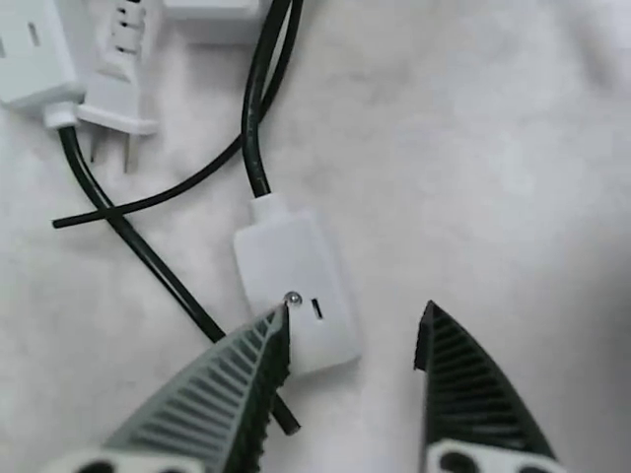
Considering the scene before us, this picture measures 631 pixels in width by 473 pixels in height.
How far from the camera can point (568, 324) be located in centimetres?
14.6

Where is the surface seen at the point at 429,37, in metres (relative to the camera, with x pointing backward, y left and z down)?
(-0.144, -0.036, -0.064)

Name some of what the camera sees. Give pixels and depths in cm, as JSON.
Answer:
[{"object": "white socket block", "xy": [297, 281], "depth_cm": 14.6}, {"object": "corner socket", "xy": [30, 50], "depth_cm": 13.6}, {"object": "table", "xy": [513, 148], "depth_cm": 14.4}]

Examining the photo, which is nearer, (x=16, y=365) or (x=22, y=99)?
(x=22, y=99)

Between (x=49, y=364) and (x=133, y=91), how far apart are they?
106 millimetres

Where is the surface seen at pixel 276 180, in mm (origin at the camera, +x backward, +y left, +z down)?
(-153, 14, -19)

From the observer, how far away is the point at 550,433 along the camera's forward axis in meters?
0.15

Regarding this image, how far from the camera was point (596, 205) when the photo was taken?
14.2 cm

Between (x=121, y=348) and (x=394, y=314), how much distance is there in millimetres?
100

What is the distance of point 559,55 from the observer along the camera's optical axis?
0.459ft

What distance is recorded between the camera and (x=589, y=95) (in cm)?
14.0

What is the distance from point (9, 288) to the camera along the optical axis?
0.17 metres

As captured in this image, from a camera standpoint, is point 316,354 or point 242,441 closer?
point 242,441

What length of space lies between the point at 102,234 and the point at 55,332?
4.2 centimetres

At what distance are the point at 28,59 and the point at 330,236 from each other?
10.9 cm

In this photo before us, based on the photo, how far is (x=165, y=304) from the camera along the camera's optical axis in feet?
0.53

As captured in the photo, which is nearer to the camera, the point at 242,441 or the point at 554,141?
the point at 242,441

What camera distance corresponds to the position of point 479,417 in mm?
85
